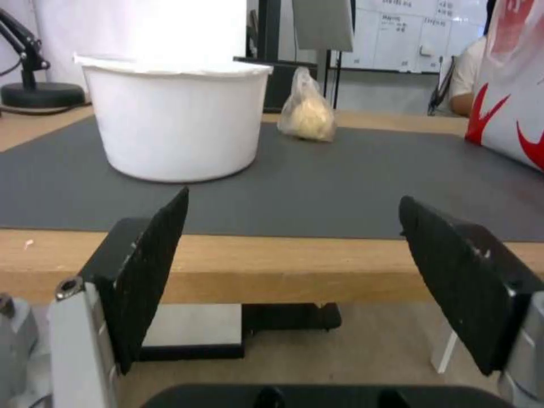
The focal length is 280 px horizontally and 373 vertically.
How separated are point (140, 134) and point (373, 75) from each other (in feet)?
11.38

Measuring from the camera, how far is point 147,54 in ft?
2.49

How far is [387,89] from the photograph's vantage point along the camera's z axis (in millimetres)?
3334

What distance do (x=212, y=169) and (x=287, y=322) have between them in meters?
1.01

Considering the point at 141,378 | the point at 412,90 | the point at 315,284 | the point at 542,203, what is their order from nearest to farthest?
1. the point at 315,284
2. the point at 542,203
3. the point at 141,378
4. the point at 412,90

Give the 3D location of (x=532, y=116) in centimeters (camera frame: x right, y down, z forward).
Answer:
(40.0, -10.3, 41.8)

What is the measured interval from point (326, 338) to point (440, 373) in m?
0.46

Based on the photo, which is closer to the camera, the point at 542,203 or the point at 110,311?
the point at 110,311

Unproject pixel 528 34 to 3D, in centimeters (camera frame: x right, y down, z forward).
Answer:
(39.7, -19.8, 42.1)

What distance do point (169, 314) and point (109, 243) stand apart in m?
1.09

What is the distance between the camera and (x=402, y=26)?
298.0 cm

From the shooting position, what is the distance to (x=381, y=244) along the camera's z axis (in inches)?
9.01

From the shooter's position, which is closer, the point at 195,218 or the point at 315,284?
the point at 315,284

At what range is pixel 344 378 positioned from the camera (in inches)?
41.50

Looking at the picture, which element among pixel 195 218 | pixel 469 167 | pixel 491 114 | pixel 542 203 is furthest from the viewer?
pixel 491 114

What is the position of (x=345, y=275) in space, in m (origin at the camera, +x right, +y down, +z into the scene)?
(0.054, 0.038, 0.199)

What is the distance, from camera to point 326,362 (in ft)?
3.60

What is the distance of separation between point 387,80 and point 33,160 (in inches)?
141.34

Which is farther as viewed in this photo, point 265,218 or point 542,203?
point 542,203

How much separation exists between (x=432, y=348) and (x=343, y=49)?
1415 millimetres

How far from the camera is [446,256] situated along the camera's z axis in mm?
99

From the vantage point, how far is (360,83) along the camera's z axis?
3278 mm

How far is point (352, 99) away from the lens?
3.33 m
